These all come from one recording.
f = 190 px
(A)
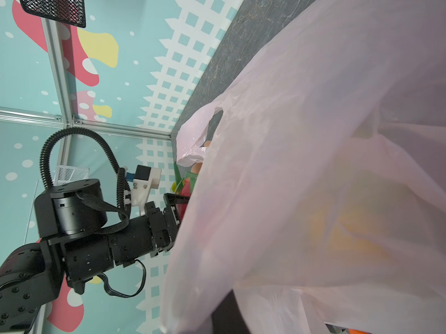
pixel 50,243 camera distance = 9 inches
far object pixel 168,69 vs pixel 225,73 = pixel 168,69
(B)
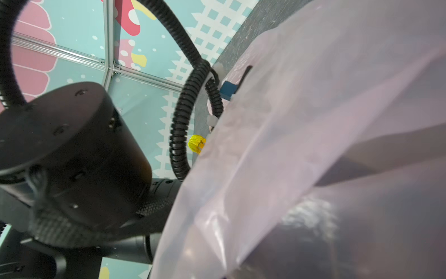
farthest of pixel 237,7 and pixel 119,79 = pixel 119,79
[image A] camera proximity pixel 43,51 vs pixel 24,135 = pixel 43,51
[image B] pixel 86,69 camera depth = 30 inches
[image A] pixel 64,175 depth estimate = 22 inches
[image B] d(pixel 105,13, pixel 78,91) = 27 inches
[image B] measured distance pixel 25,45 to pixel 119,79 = 14 inches
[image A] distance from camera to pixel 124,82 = 25 inches
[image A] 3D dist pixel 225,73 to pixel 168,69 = 10 inches
